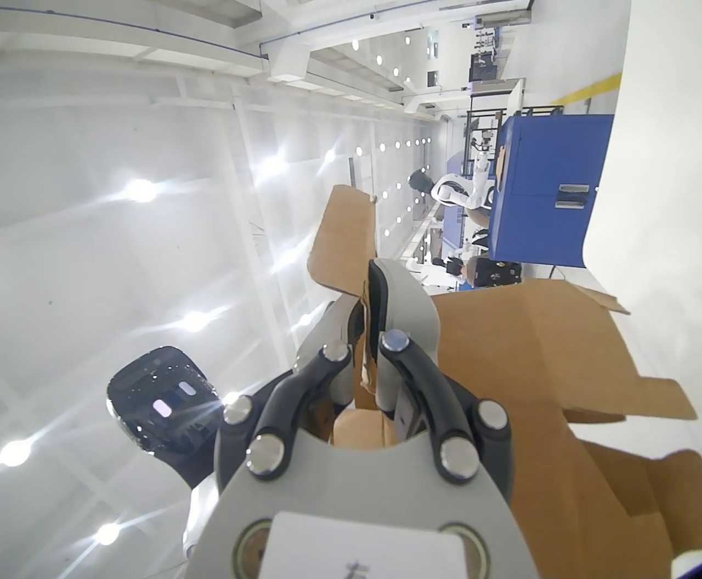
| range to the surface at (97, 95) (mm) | 2681 |
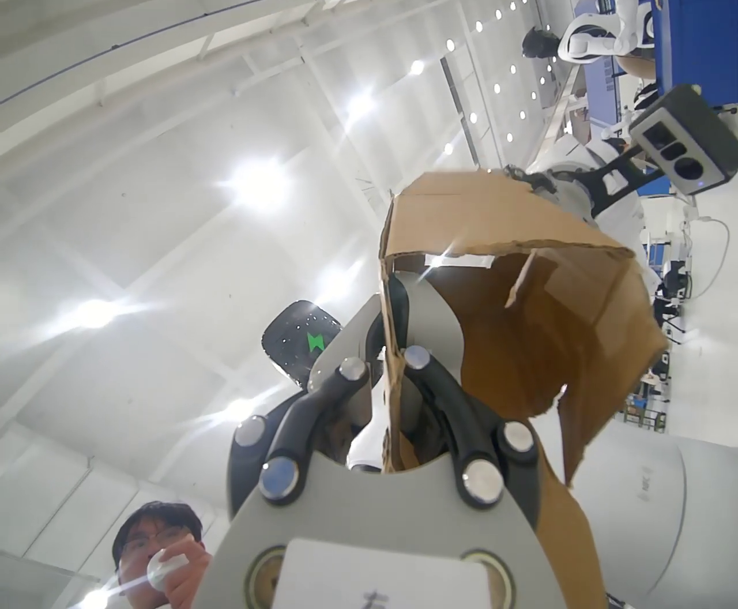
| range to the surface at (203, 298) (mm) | 3706 |
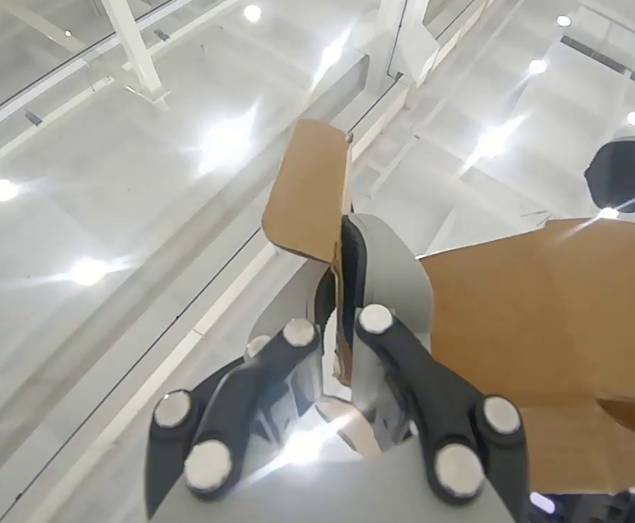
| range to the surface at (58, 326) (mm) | 3786 |
